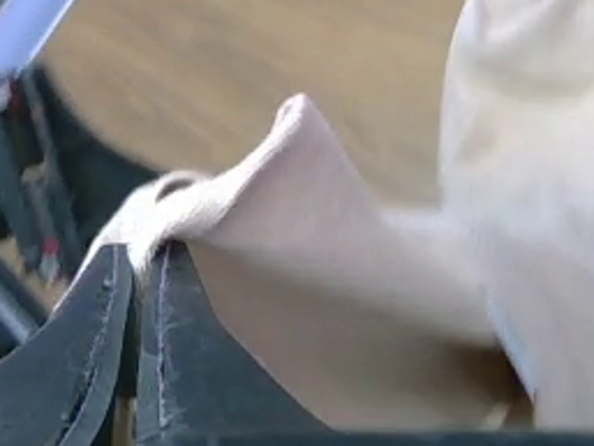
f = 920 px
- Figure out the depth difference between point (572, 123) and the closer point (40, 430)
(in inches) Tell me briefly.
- Behind point (40, 430), at a greater camera distance, sits point (572, 123), by 17 inches.
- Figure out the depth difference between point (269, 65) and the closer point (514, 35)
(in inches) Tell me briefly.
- Behind point (514, 35), at a greater camera distance, sits point (269, 65), by 5 inches.
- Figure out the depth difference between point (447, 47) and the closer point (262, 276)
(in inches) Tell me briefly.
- Behind point (262, 276), at a greater camera distance, sits point (447, 47), by 17 inches.
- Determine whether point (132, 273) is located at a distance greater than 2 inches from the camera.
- Yep.
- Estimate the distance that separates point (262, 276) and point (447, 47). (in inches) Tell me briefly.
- Point (262, 276) and point (447, 47) sit about 18 inches from each other.
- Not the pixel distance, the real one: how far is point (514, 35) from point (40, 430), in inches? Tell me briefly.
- Taking depth into account, point (514, 35) and point (40, 430) are 20 inches apart.
